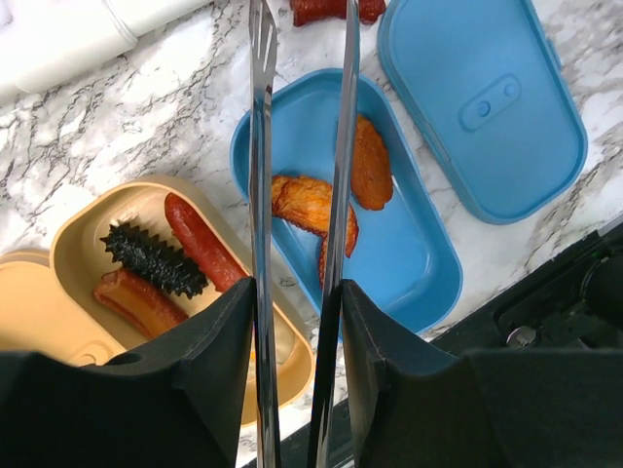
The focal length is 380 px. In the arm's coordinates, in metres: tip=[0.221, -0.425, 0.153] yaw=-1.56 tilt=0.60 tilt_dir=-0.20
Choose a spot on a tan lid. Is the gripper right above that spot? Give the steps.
Tan lid: at (42, 321)
Going straight down, the gripper lands at: (281, 219)
Error right in the picture: about -0.175 m
Error up in the picture: about -0.075 m
Picture right, in the arm's axes = (cos(yaw), sin(yaw)) = (cos(-1.56), sin(-1.56)) = (0.011, -1.000)
Picture up, in the arm's axes = (-sin(yaw), cos(yaw)) = (1.000, 0.011)
Move = error right * picture right + error up * picture up = -0.175 * (0.011, -1.000) + (-0.075) * (1.000, 0.011) = (-0.077, 0.174) m
New position = tip + move = (0.221, -0.425) + (-0.077, 0.174) = (0.144, -0.251) m
Length of the move = sqrt((-0.077)^2 + 0.174^2) = 0.190 m
Lined up (within 0.02 m)? 0.190 >= 0.02, so no
